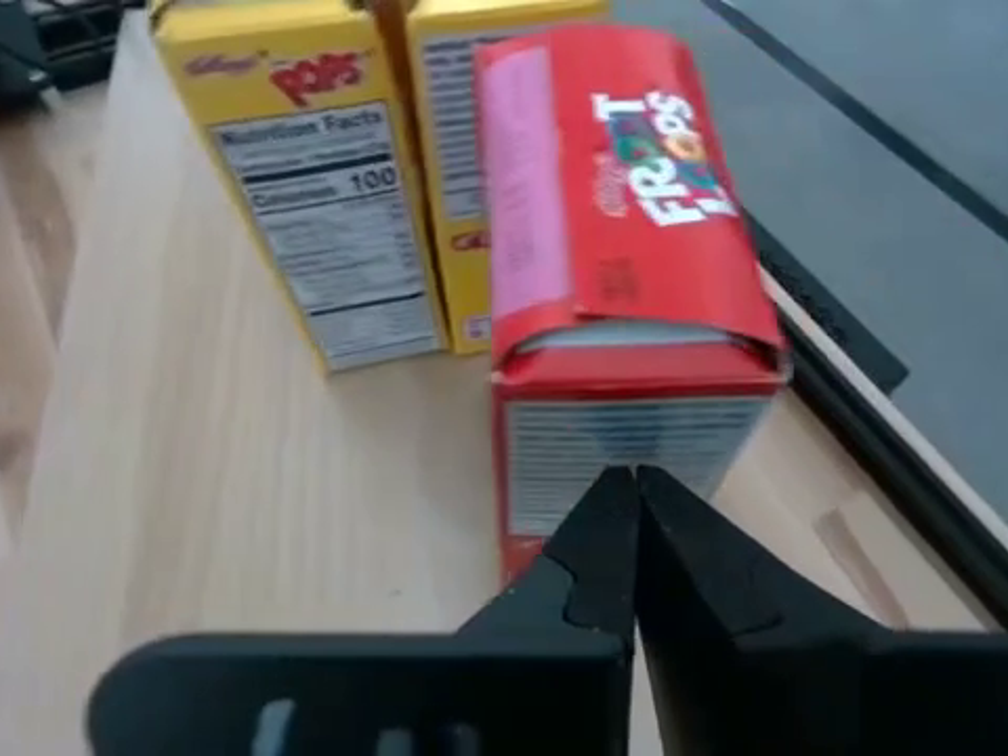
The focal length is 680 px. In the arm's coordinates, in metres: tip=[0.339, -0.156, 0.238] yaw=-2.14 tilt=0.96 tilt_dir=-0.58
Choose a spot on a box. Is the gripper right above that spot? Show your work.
Box: at (639, 358)
Going straight down, the gripper lands at: (632, 498)
Offset right in the picture ≈ -0.001 m
Offset up in the picture ≈ 0.008 m
Picture right, in the arm's axes = (cos(yaw), sin(yaw)) = (cos(-2.14), sin(-2.14)) = (-0.539, -0.842)
Picture up, in the arm's axes = (-sin(yaw), cos(yaw)) = (0.842, -0.539)
Move = offset right × picture right + offset up × picture up = -0.001 × (-0.539, -0.842) + 0.008 × (0.842, -0.539) = (0.007, -0.003) m
Target = tip + move = (0.339, -0.156) + (0.007, -0.003) = (0.346, -0.159) m
Distance to move = √(0.007² + (-0.003)²) = 0.008 m
Lined up (within 0.02 m)? 0.008 < 0.02, so yes
